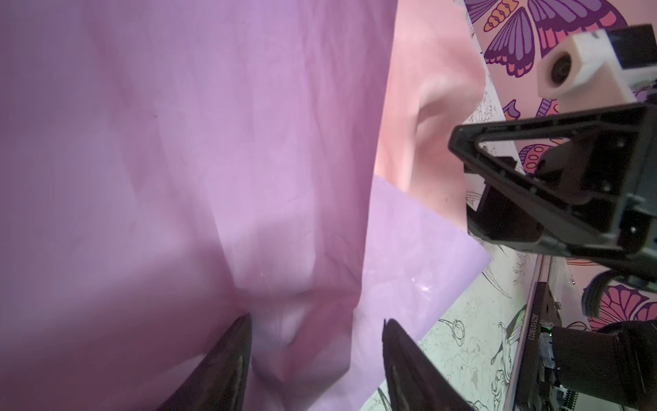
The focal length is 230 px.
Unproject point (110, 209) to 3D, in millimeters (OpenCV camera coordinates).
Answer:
(-68, 3, 77)

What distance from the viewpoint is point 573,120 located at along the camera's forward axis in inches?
4.74

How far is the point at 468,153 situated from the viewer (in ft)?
0.440

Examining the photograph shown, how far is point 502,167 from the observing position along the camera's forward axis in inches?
5.03

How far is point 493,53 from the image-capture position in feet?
1.501

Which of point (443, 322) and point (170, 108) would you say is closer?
point (170, 108)

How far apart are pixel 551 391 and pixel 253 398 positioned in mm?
337

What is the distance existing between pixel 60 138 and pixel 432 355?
9.24 inches

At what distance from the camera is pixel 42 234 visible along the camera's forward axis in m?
0.069

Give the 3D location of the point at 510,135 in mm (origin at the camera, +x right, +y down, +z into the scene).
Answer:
(110, -34, 129)

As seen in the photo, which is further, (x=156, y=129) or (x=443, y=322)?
(x=443, y=322)

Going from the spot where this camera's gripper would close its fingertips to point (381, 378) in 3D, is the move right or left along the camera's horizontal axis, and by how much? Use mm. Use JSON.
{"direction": "right", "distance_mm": 35}

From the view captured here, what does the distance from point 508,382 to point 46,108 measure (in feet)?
1.270

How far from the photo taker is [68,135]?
0.074 metres

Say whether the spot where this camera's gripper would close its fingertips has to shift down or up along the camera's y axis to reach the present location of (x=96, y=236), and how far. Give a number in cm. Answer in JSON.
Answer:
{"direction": "up", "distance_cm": 4.0}

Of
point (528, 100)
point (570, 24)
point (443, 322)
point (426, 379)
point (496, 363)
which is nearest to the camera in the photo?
point (426, 379)

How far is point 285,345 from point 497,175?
0.456 ft

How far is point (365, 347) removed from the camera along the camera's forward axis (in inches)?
4.57

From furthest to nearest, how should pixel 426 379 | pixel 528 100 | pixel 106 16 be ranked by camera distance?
pixel 528 100 → pixel 106 16 → pixel 426 379

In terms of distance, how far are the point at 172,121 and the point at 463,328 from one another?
0.259 meters

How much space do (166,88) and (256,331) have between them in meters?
0.096

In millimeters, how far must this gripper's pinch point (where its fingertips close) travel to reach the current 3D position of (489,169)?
125

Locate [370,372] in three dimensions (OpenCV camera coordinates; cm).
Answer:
(2.8, 8.2, 11.8)

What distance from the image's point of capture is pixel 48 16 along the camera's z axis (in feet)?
0.249

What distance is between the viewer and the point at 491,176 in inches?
5.09

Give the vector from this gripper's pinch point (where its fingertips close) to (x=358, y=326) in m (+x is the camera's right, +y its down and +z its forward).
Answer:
(0.022, 0.008, 0.022)
